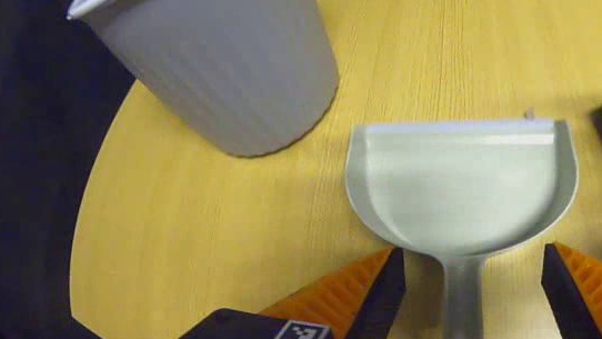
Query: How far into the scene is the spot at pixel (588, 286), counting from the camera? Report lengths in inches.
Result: 3.2 inches, roughly.
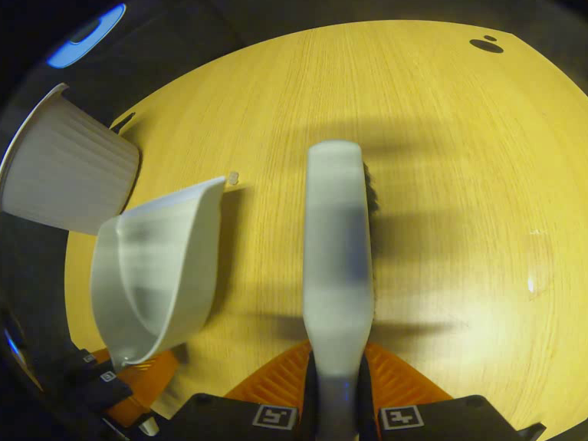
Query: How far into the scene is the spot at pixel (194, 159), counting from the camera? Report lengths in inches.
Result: 8.8 inches, roughly.
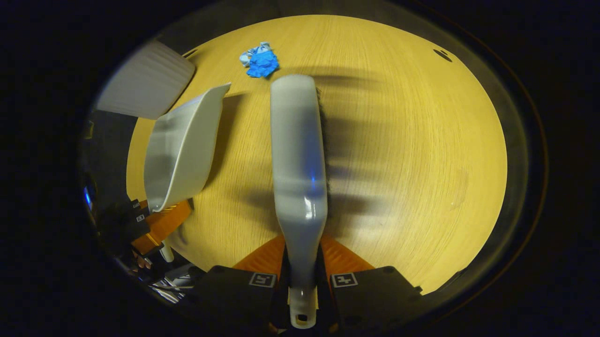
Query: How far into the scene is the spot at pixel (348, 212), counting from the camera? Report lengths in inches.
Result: 4.8 inches, roughly.
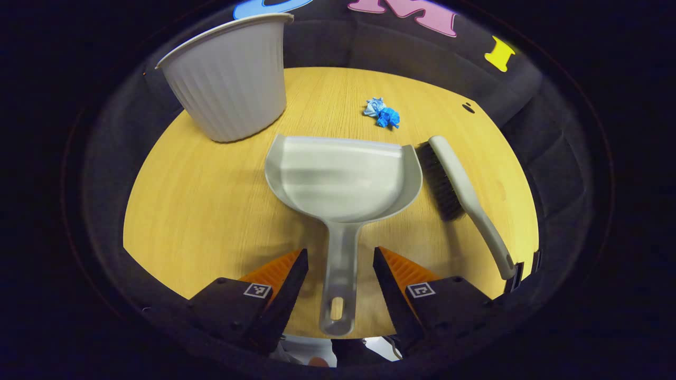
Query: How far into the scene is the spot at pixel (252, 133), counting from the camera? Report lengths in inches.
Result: 9.5 inches, roughly.
